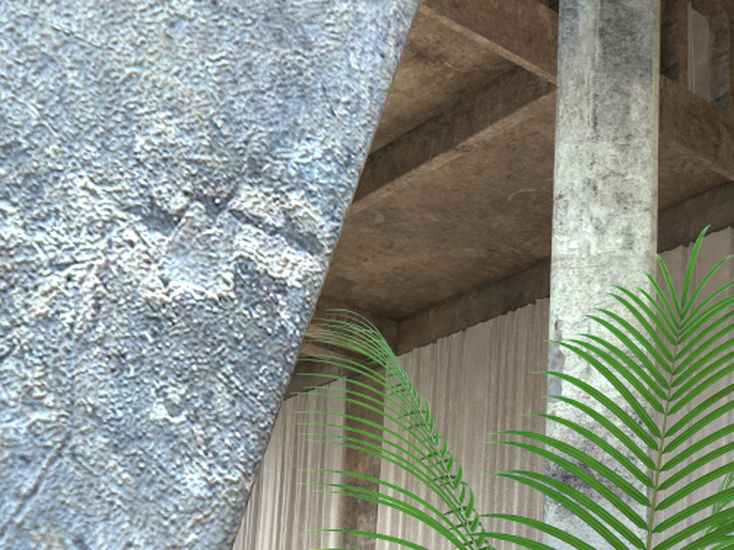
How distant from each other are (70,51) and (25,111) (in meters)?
0.09

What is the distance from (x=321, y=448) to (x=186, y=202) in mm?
20283

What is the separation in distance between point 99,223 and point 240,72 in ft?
0.93

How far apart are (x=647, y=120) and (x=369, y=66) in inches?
109

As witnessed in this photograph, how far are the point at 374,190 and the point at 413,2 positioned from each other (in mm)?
14151

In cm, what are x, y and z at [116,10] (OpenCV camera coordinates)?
(-27, -28, 147)

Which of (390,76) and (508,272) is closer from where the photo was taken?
(390,76)

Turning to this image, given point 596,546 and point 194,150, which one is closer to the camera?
point 194,150

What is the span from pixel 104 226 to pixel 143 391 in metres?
0.18

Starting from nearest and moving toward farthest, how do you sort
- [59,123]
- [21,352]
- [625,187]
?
[21,352] → [59,123] → [625,187]

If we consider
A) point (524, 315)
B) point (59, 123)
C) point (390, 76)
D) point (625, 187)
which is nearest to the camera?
point (59, 123)

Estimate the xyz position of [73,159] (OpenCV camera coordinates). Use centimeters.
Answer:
(-30, -12, 138)

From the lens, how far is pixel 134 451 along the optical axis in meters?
1.32

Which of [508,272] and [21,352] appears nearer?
[21,352]

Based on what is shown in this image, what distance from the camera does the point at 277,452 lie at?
22.6m

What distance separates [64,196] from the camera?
136 centimetres

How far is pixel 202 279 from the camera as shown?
1437mm

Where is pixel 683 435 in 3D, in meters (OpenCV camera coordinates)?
(0.15, 0.08, 0.61)

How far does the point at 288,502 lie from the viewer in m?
21.8

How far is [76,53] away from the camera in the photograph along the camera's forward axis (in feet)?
4.68

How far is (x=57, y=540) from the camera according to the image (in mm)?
1238

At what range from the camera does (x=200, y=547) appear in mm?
1333

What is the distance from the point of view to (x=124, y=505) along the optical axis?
1.29 metres
